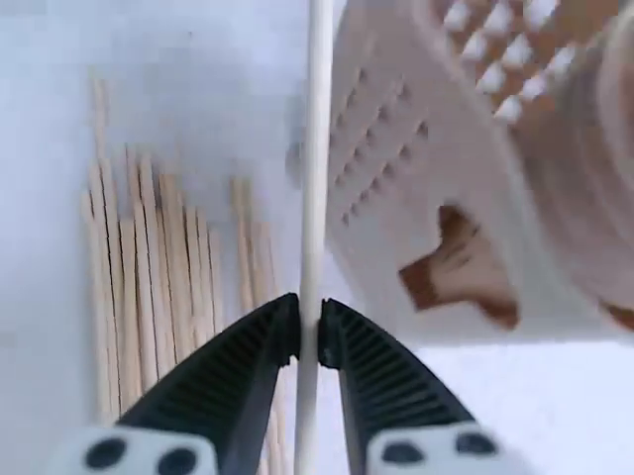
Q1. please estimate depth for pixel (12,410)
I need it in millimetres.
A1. 209

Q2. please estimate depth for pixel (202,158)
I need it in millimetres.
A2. 250

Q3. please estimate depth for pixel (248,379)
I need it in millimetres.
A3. 96

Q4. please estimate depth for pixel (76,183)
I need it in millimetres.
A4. 232

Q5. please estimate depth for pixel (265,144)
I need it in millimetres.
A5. 260

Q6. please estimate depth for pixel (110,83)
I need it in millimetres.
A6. 243

